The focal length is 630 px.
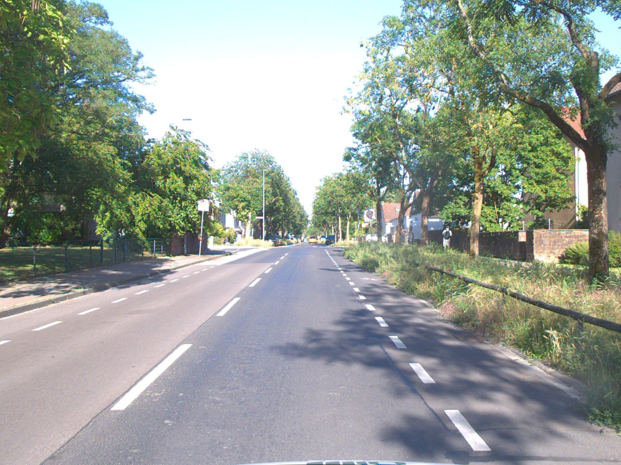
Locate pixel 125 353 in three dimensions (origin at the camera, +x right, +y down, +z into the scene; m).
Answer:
(-2.23, 1.40, 7.64)

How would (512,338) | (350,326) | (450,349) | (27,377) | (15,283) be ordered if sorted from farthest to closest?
(15,283)
(350,326)
(512,338)
(450,349)
(27,377)

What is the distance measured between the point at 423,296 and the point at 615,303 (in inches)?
268

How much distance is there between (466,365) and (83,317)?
7.15 metres

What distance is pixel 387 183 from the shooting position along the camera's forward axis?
1861 inches

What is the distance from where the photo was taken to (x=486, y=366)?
703 centimetres

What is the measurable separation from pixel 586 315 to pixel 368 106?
22.8m

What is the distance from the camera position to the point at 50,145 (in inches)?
774

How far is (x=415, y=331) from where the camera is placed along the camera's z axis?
9.48 metres

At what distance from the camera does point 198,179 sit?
3739cm

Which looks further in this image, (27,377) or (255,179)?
(255,179)

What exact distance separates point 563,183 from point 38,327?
120ft

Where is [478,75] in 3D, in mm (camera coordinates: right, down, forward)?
(3151, -2815, 11696)

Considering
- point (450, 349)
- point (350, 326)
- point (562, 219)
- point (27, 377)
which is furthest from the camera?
point (562, 219)

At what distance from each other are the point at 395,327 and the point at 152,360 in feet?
13.3

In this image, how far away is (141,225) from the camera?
34476mm

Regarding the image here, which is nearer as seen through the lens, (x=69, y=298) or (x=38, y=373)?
(x=38, y=373)

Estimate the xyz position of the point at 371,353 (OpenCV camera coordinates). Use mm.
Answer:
(757, 1435, 7749)

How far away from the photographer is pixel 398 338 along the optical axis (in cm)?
878

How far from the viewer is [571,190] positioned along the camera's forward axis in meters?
41.6

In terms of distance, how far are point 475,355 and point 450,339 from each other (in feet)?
3.95

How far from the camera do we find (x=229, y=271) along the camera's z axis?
79.0 ft

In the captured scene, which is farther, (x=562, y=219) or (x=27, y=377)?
(x=562, y=219)
